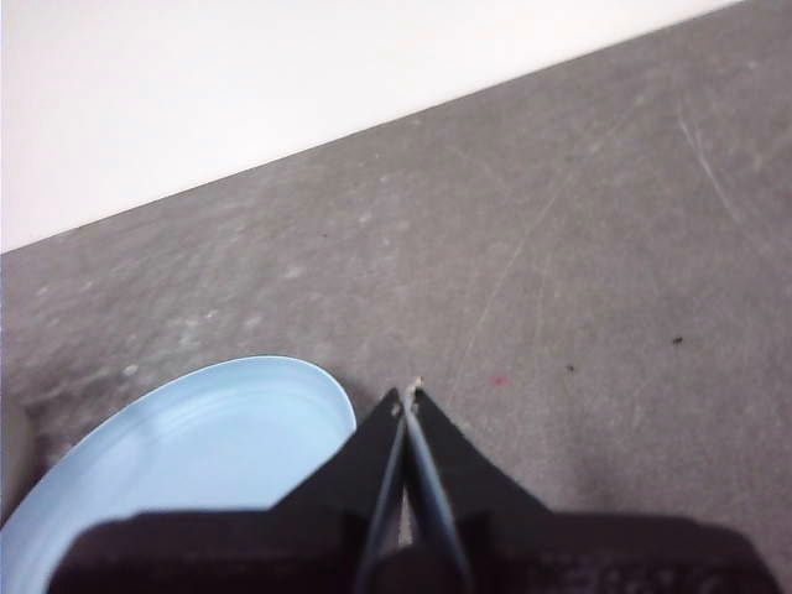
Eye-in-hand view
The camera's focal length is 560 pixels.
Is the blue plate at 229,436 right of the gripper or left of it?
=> left
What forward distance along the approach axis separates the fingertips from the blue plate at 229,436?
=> ~15.9cm
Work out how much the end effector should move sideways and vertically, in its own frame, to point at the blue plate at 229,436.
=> 10.2cm left, 12.2cm down
